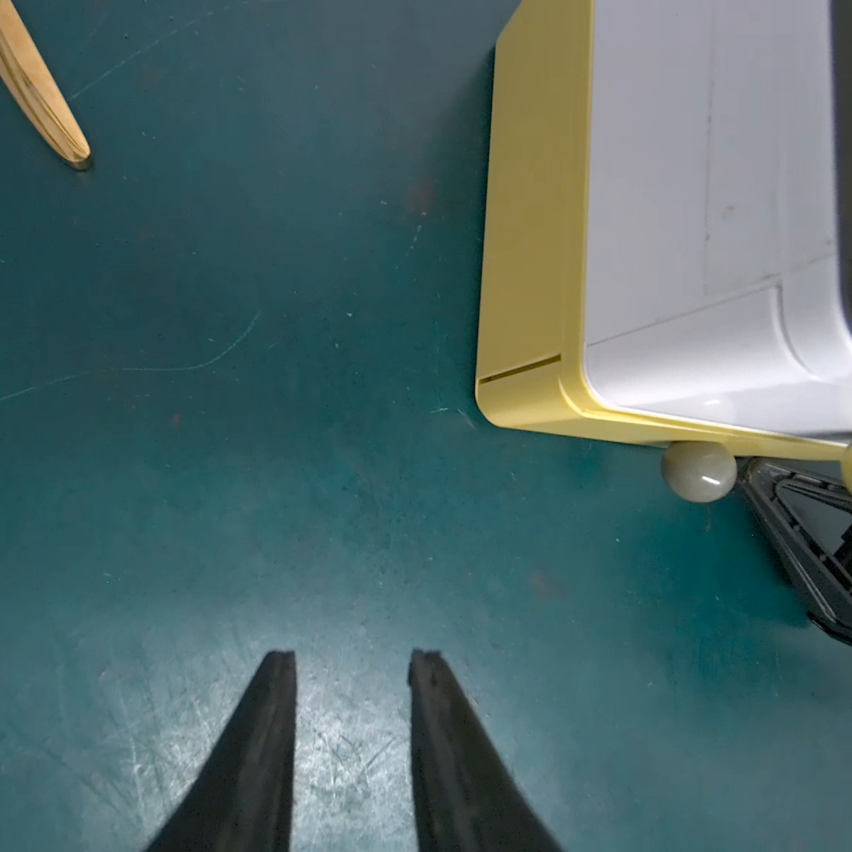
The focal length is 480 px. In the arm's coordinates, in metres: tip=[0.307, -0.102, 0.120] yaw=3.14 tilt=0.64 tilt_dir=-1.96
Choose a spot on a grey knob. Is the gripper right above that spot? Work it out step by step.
Grey knob: at (698, 471)
Spot straight below the gripper: (287, 579)
Gap right in the picture ~ 0.184 m
Gap up in the picture ~ 0.040 m
Picture right, in the arm's axes = (cos(yaw), sin(yaw)) = (cos(3.14), sin(3.14)) = (-1.000, 0.002)
Picture up, in the arm's axes = (-sin(yaw), cos(yaw)) = (-0.002, -1.000)
Move = gap right * picture right + gap up * picture up = 0.184 * (-1.000, 0.002) + 0.040 * (-0.002, -1.000) = (-0.184, -0.040) m
Target = tip + move = (0.307, -0.102) + (-0.184, -0.040) = (0.123, -0.142) m
Distance to move = sqrt((-0.184)**2 + (-0.040)**2) = 0.188 m
Lined up (within 0.02 m)? 0.188 >= 0.02, so no
